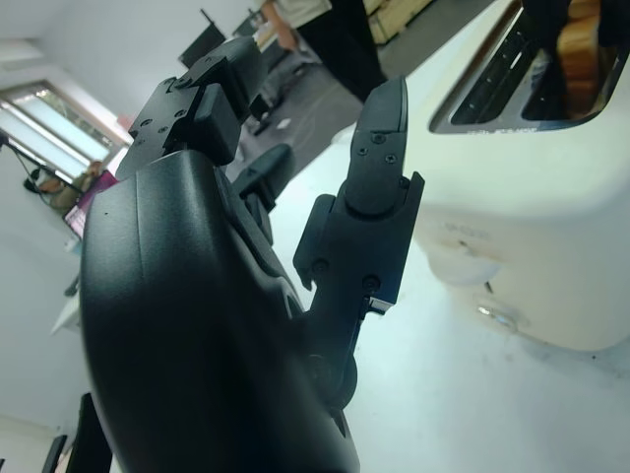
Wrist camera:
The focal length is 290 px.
Length of the straight line joining the point at (37, 106) and the point at (419, 160)?
Options: 101 centimeters | 164 centimeters | 436 centimeters | 268 centimeters
436 centimeters
Tell me how far it is between the point at (464, 436) and the point at (401, 344).
Options: 3 centimeters | 5 centimeters | 8 centimeters | 2 centimeters
8 centimeters
What's the distance from my viewpoint to the point at (401, 344)?
Options: 52 centimeters | 100 centimeters | 28 centimeters
28 centimeters
How far does the point at (30, 261) sit from the point at (71, 61)?
Options: 141 centimeters | 271 centimeters
271 centimeters
Say which is nearer to the lens: the point at (464, 436) or the point at (419, 160).
Options: the point at (464, 436) | the point at (419, 160)
the point at (419, 160)
